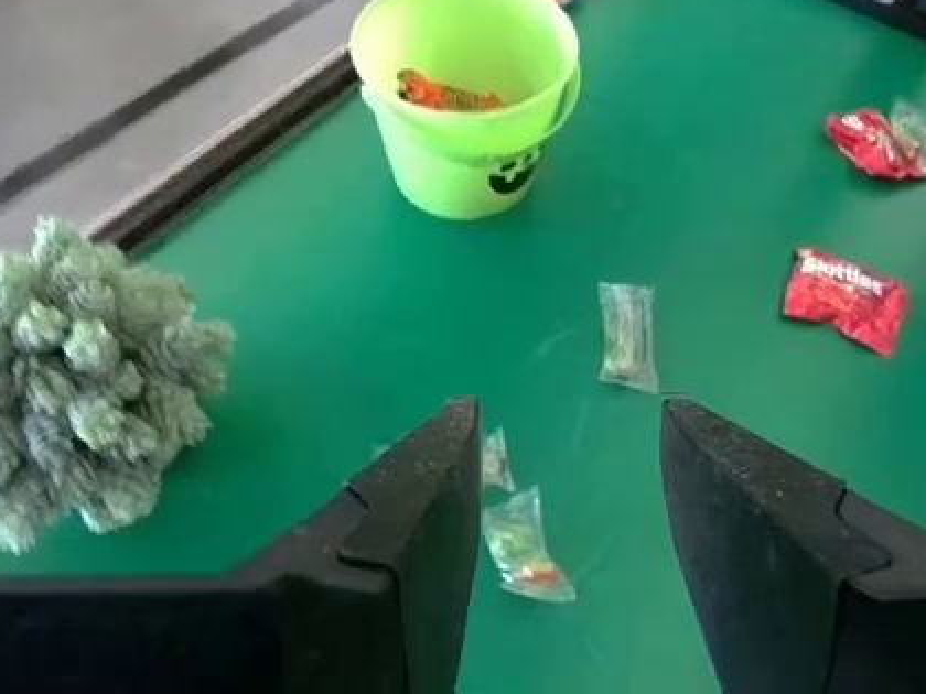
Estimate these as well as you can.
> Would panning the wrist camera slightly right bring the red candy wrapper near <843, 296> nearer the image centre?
yes
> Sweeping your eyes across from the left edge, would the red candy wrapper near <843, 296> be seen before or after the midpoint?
after
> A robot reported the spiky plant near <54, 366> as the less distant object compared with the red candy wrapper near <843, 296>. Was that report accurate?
yes
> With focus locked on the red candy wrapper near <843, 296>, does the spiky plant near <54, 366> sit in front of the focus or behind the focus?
in front of the focus
